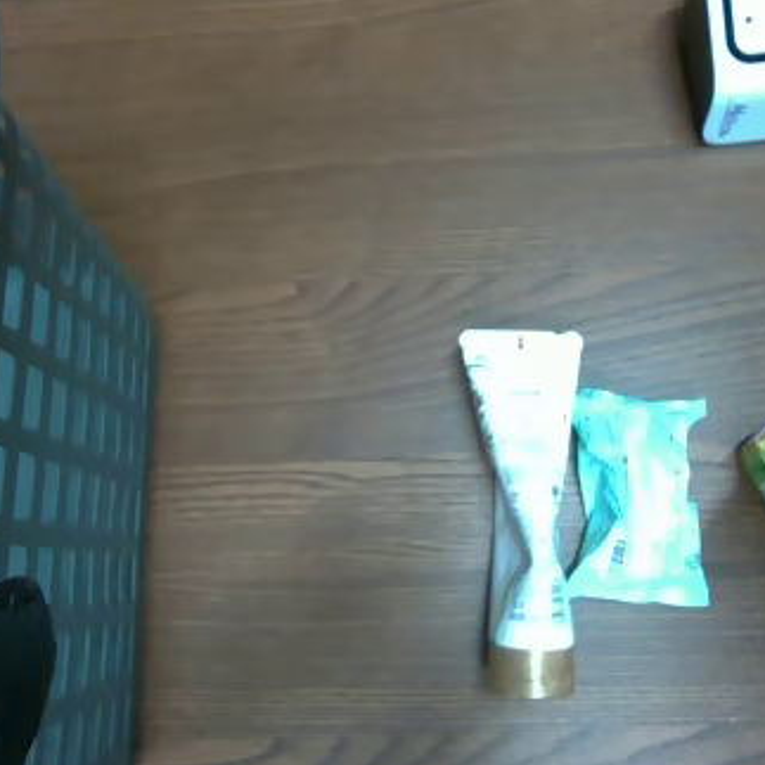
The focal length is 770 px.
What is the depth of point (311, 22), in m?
0.584
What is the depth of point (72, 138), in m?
0.566
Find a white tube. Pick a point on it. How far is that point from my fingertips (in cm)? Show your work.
Where the fingertips would meet: at (434, 623), depth ≈ 9.5 cm
White tube: at (519, 361), depth ≈ 47.3 cm
Forward = object depth − fingertip depth = 47.3 − 9.5 = 37.8 cm
Right of the fingertips ≈ 4.9 cm
Down from the fingertips ≈ -2.7 cm
Distance = √(forward² + right² + down²) = √(37.8² + 4.9² + (-2.7)²) = 38.2 cm
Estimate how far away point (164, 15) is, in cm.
59.1
